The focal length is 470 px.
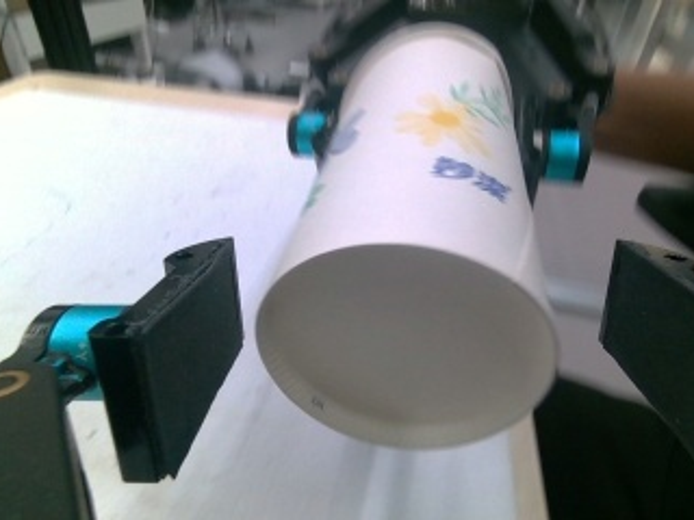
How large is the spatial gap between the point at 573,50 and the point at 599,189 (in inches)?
64.88

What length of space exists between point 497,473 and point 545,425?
0.154 m

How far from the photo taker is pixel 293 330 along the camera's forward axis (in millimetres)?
100

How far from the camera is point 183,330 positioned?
0.265 ft

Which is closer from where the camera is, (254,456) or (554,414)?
(254,456)

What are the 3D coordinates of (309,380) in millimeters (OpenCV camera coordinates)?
(-8, 27, 108)

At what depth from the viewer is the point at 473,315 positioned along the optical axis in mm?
89

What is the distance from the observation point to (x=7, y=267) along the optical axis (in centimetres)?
29.6

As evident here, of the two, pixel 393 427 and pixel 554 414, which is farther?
pixel 554 414

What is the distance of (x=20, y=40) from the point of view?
6.091ft

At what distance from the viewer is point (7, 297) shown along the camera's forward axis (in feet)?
0.901

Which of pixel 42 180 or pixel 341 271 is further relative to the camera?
pixel 42 180

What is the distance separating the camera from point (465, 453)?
206mm

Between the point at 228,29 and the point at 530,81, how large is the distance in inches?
142.26

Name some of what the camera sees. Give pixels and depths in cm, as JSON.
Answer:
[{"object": "cup", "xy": [413, 261], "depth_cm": 8.5}]

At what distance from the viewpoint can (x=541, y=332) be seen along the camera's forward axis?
0.088 meters

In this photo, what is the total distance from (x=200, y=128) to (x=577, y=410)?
426mm

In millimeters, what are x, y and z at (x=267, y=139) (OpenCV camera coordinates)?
(-77, -118, 469)
